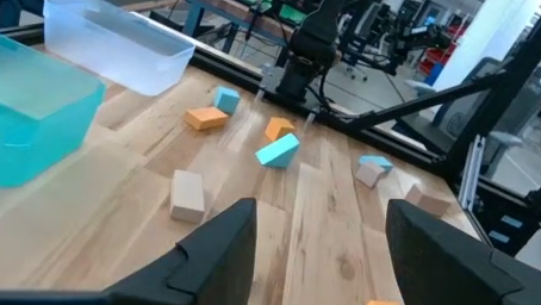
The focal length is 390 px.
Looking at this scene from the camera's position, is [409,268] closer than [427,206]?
Yes

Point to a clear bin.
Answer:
[118, 41]

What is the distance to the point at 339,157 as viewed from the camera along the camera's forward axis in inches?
25.24

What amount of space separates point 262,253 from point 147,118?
0.24m

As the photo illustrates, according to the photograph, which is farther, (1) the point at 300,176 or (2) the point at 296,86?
(2) the point at 296,86

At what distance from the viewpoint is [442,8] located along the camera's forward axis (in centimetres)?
398.0

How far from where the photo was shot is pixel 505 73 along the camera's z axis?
2.211 feet

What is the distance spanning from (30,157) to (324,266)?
275 mm

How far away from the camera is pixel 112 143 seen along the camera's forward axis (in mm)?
422

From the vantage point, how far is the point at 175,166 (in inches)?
17.08

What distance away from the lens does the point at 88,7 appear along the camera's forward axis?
61.9 cm

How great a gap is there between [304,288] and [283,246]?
53 mm

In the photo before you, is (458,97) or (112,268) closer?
(112,268)

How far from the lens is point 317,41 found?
0.69 meters

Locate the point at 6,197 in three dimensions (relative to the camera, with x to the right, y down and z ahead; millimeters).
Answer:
(-202, 34, 307)

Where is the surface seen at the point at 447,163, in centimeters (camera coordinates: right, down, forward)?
(35.9, 2.3, 76.0)

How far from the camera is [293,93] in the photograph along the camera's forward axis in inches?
29.24

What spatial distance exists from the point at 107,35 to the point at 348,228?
40.0 centimetres
